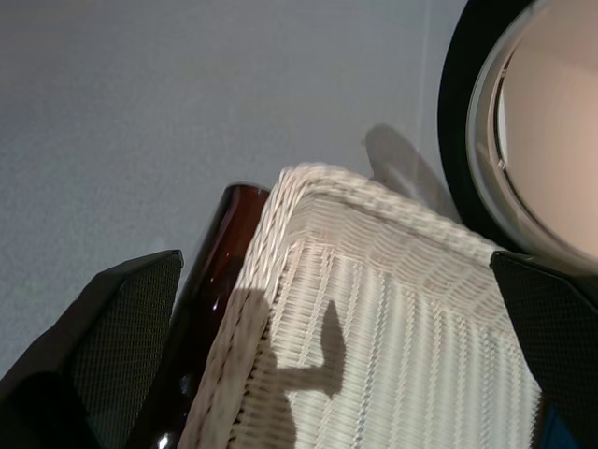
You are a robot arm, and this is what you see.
The surface at (247, 46) is at a depth of 82 centimeters.
The surface at (313, 74) and the surface at (317, 411) sit about 75 centimeters from each other.
From the camera's viewpoint, the farther of the surface at (87, 60) and the surface at (317, 411) is the surface at (87, 60).
In the real scene, the surface at (402, 375) and the surface at (540, 354) are separated by 20 centimeters, point to point.
For the surface at (313, 74) versus the surface at (540, 354), the deeper object is the surface at (313, 74).
The distance separating the surface at (193, 183) and the surface at (247, 46) is roughly 38 centimeters.
The camera is separated from the surface at (402, 375) by 26 centimeters.
From the viewpoint of this photo, the surface at (193, 183) is 66 centimeters away.
